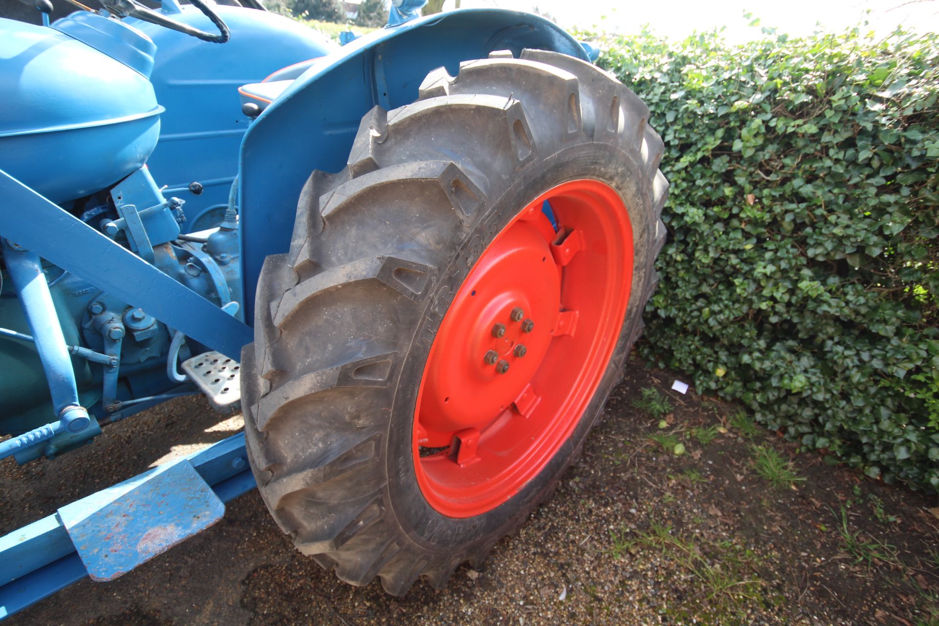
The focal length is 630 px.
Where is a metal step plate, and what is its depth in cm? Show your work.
Location: (216, 377)
Opposite edges: (192, 357), (237, 400)
Apparent span = √((237 - 192)² + (400 - 357)²) = 62 px
Physical span ≈ 13.6 cm
Depth = focal length · physical span / apparent span = 630 · 13.6 / 62 = 138.2 cm
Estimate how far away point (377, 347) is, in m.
1.01
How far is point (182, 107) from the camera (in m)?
1.92
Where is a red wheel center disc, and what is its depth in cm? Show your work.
Location: (523, 349)
Opposite edges: (441, 512), (602, 183)
Apparent span = √((602 - 441)² + (512 - 183)²) = 366 px
Physical span ≈ 86.9 cm
Depth = focal length · physical span / apparent span = 630 · 86.9 / 366 = 149.6 cm
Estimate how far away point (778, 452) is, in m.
1.88
